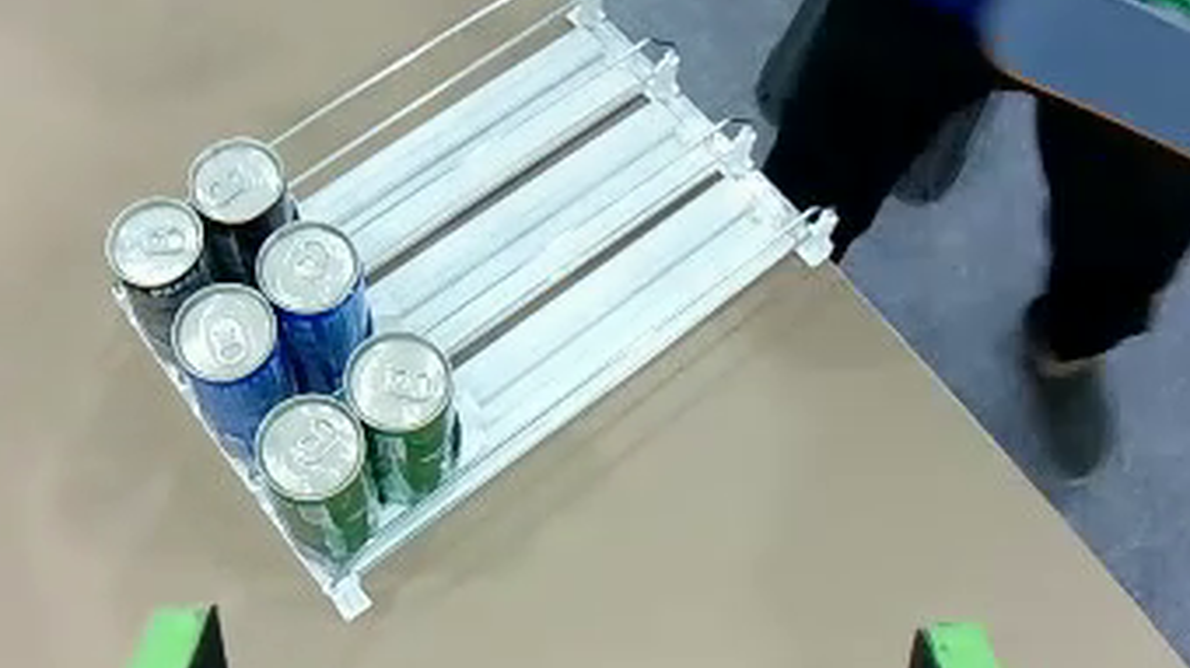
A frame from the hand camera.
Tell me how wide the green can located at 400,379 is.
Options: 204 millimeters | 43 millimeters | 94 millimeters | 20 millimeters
43 millimeters
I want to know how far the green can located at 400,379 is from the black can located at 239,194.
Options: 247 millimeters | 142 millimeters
142 millimeters
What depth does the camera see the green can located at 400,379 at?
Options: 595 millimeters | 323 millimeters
595 millimeters
